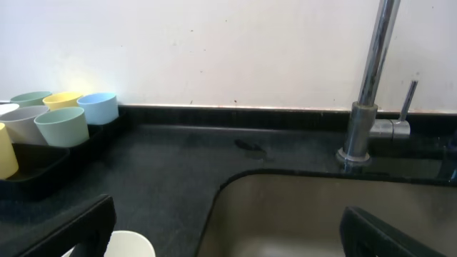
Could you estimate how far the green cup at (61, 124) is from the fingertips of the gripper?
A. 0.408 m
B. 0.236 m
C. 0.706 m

A.

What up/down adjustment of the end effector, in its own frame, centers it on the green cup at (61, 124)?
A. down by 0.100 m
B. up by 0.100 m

A.

